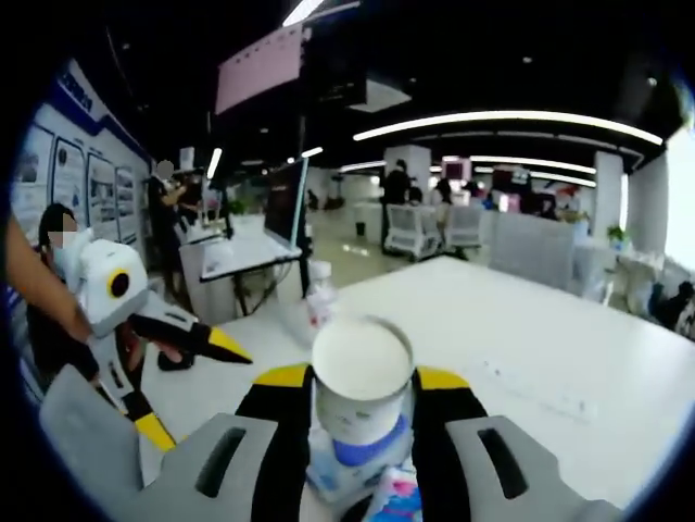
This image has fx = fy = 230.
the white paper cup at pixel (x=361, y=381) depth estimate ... 0.099 meters.
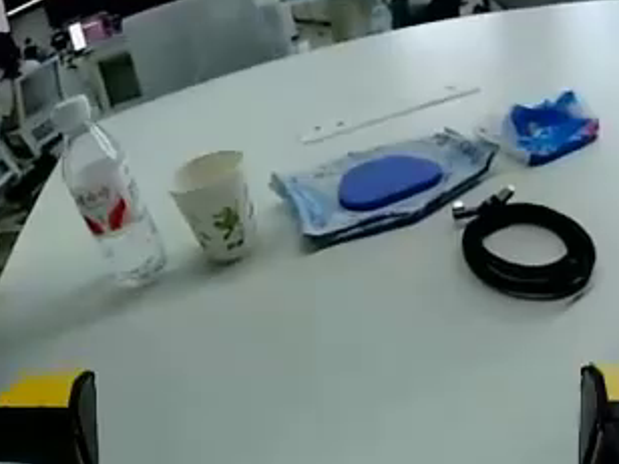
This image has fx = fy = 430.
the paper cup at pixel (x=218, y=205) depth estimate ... 0.338 meters.
